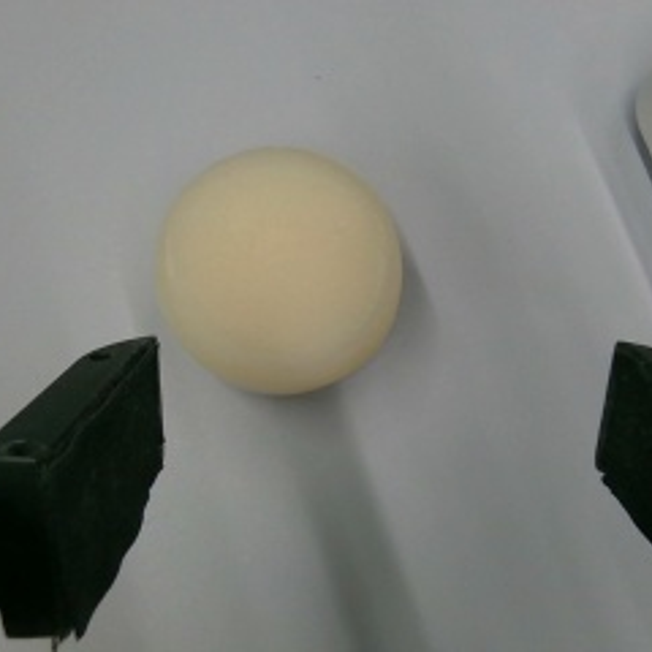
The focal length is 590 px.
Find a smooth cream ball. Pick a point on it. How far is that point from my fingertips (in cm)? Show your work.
Where the fingertips would meet: pixel (369, 360), depth ≈ 11.2 cm
Smooth cream ball: pixel (281, 262), depth ≈ 14.7 cm
Forward = object depth - fingertip depth = 14.7 - 11.2 = 3.5 cm
Right of the fingertips ≈ -1.9 cm
Down from the fingertips ≈ -2.2 cm
Distance = √(forward² + right² + down²) = √(3.5² + (-1.9)² + (-2.2)²) = 4.5 cm
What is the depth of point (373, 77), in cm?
20.3
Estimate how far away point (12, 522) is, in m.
0.062
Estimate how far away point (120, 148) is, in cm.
19.3
